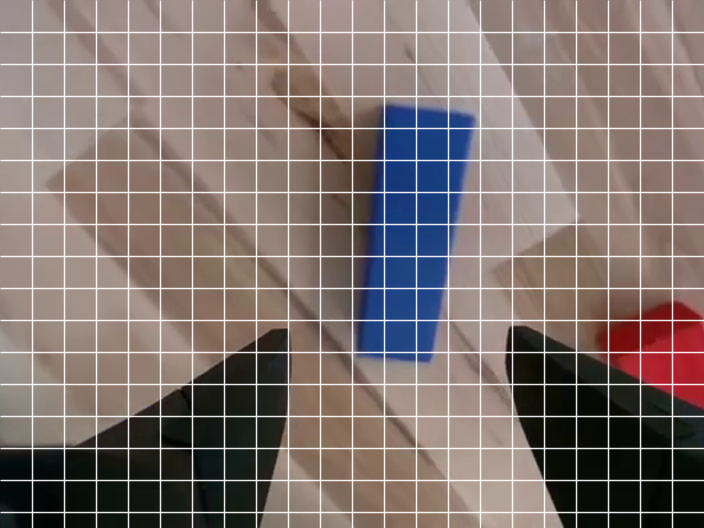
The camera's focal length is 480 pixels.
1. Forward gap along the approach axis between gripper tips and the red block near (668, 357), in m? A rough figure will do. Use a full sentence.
Looking down the gripper's axis, the fingertips are behind the red block near (668, 357) by 0.04 m.
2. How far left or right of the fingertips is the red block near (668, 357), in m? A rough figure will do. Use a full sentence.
In the left-right direction, the red block near (668, 357) is displaced from the claw by 0.09 m right.
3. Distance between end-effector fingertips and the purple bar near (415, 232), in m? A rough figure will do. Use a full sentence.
Measured from the fingertips, the purple bar near (415, 232) is 0.04 m away.
